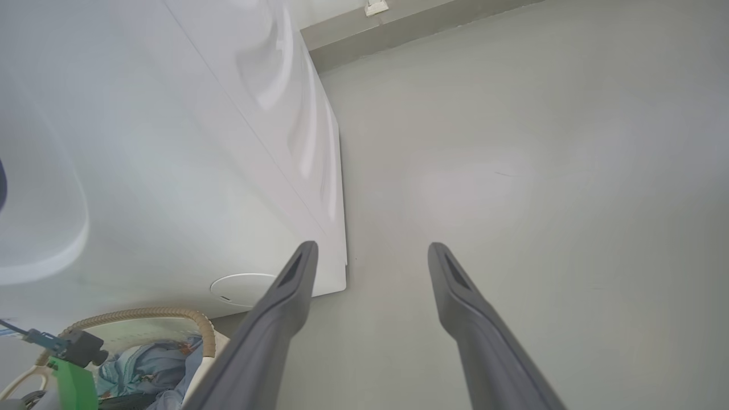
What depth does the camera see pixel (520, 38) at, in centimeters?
71.7 cm.
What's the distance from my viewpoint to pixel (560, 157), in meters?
0.493 m.
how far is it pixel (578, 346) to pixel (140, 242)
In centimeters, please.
49.9 cm.
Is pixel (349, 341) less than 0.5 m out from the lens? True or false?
True.
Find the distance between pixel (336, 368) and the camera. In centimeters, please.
38.9 cm.
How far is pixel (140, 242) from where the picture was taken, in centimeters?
27.7 cm.
